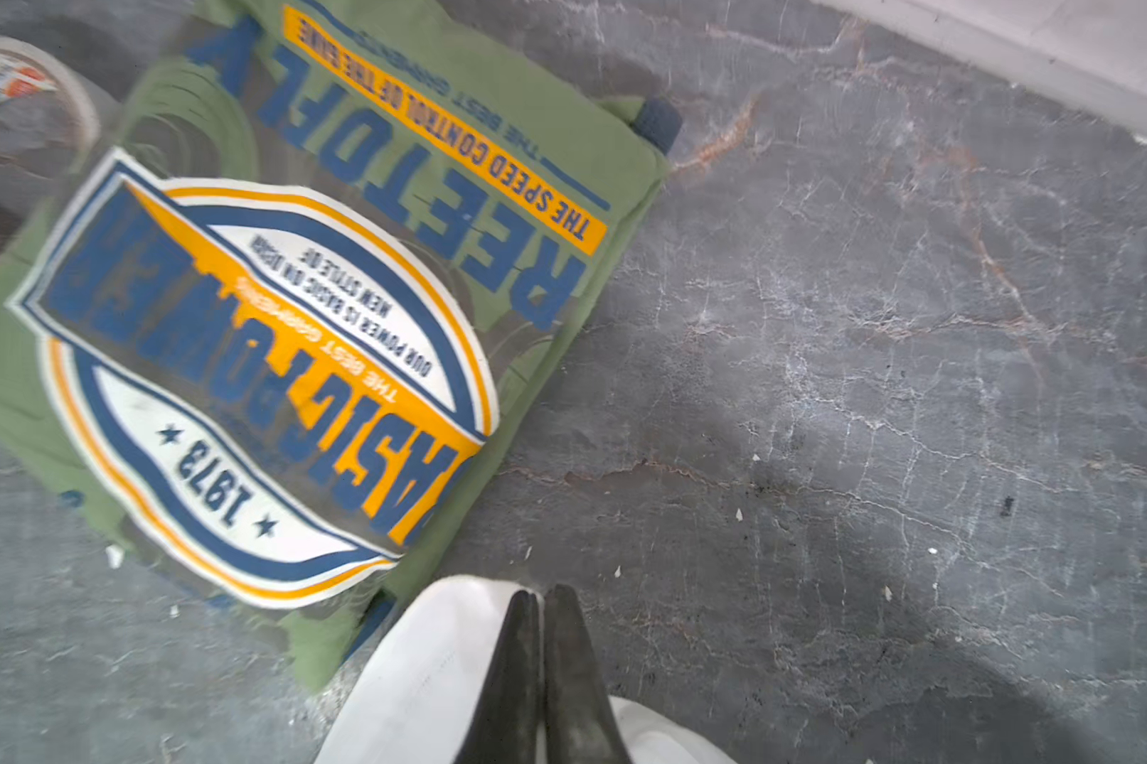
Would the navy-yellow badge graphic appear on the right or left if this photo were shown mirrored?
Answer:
Right.
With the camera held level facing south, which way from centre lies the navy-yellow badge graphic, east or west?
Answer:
East.
